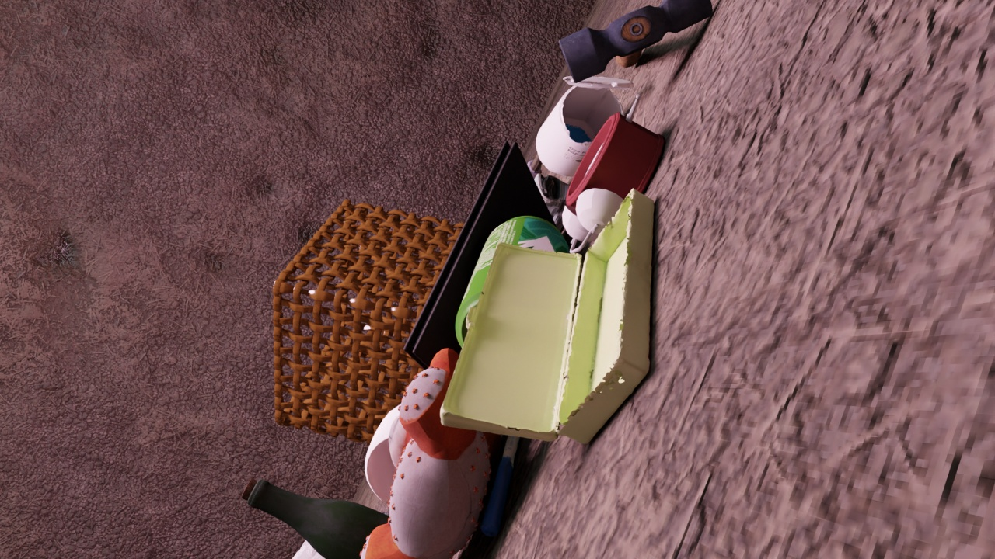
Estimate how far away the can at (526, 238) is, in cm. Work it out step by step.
Edge pixels: (455, 333), (565, 238)
Actual span ≈ 12.6 cm
Span in the image = √((565 - 455)² + (333 - 238)²) = 145 px
Focal length ≈ 710 px
Depth = focal length · actual span / span in the image = 710 · 12.6 / 145 = 61.7 cm
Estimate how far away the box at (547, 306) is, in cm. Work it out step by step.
Edge pixels: (653, 201), (443, 424)
Actual span ≈ 19.2 cm
Span in the image = √((653 - 443)² + (424 - 201)²) = 306 px
Depth = focal length · actual span / span in the image = 710 · 19.2 / 306 = 44.5 cm
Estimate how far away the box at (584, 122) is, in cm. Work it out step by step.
Edge pixels: (602, 76), (553, 176)
Actual span ≈ 11.9 cm
Span in the image = √((602 - 553)² + (176 - 76)²) = 111 px
Depth = focal length · actual span / span in the image = 710 · 11.9 / 111 = 76.1 cm
